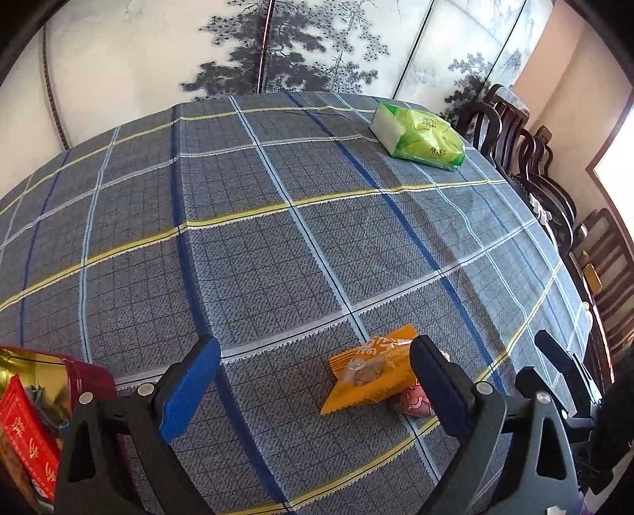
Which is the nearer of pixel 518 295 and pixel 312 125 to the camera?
pixel 518 295

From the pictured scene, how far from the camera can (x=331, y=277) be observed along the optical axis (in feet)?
0.622

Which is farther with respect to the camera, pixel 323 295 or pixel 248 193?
pixel 248 193

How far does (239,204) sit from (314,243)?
77mm

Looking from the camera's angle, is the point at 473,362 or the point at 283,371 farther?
the point at 473,362

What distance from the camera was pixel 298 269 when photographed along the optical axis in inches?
7.39

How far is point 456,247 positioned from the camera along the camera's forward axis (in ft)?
0.786

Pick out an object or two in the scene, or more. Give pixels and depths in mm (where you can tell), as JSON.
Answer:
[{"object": "orange snack packet", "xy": [371, 370], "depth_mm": 132}, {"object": "green tissue pack", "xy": [420, 137], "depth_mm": 273}, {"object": "red toffee tin", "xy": [85, 374]}, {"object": "pink wrapped snack", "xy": [412, 401], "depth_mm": 128}]

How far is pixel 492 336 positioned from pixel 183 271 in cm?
28.6

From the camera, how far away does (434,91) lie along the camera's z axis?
2.233 feet

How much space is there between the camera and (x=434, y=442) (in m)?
0.135

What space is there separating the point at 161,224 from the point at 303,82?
21.39 inches

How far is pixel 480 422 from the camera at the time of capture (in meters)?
0.047

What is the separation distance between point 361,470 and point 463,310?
0.546 feet

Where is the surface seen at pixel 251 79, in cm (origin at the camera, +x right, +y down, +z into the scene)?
(-14.6, -43.3, 41.8)

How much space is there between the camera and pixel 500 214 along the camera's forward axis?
313 millimetres

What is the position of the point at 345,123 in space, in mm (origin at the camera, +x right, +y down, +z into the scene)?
(46, -228, 328)

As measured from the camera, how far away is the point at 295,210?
0.712 ft
